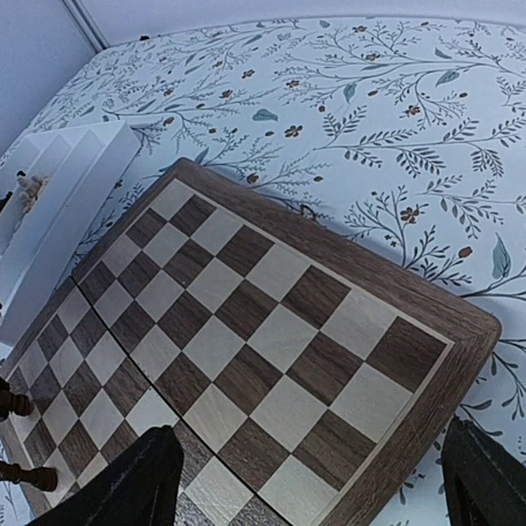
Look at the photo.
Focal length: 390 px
Is the dark turned wooden chessman seen at (44,479) less than 10 centimeters away from the gripper tips or not? Answer in JSON. -> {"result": false}
